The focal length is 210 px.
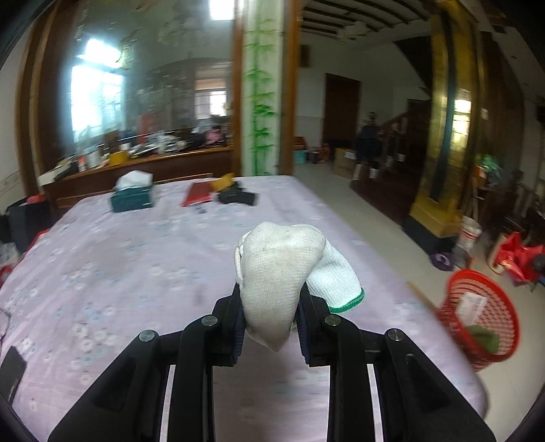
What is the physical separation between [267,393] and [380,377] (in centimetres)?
16.7

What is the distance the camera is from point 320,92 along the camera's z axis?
3.90 meters

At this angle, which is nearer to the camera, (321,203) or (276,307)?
(276,307)

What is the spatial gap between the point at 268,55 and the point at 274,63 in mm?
52

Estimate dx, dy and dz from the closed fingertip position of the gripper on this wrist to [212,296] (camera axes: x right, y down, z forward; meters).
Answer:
(-0.085, 0.067, 0.153)

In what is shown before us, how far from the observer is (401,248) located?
170.7 cm

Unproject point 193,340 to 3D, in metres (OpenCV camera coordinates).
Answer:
(-0.028, 0.042, 0.065)

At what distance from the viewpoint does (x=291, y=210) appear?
1.756ft

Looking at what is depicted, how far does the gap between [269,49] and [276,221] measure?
94.6 centimetres

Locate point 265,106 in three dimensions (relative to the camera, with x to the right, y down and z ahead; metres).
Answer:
(-0.028, -0.618, 0.959)

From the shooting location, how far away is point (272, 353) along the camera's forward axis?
0.21 m

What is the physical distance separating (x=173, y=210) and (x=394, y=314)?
1.796 feet

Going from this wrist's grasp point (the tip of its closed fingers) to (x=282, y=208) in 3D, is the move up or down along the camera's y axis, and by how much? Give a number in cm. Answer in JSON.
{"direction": "up", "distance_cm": 8.2}

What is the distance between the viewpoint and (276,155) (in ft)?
3.63

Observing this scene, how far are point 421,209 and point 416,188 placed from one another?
68.2 cm

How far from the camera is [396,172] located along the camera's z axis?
266.8 cm

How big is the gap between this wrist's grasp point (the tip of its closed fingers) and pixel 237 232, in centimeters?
31.3

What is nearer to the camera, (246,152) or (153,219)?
(153,219)

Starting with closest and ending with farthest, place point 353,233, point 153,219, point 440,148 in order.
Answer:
point 353,233, point 153,219, point 440,148

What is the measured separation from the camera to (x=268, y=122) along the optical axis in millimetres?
1006

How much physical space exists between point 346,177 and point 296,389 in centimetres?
365.3

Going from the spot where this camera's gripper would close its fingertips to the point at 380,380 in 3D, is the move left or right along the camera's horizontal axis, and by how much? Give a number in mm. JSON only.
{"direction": "right", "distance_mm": 39}

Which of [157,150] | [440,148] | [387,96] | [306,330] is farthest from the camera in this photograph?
[387,96]

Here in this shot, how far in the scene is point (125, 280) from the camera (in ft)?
0.95

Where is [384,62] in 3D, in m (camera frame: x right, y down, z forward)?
(2.785, -4.046, 3.407)

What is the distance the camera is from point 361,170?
9.919 ft

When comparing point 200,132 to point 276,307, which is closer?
point 276,307
